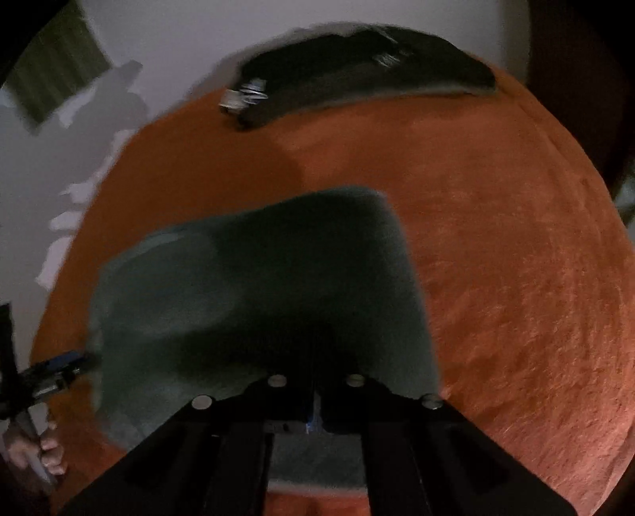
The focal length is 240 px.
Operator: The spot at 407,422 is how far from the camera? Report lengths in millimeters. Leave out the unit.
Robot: 58
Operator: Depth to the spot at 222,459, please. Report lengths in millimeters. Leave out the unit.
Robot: 44
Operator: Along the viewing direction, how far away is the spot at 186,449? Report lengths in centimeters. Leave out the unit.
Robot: 4.6
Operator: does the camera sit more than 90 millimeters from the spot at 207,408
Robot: no
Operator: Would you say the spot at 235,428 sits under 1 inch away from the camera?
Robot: no
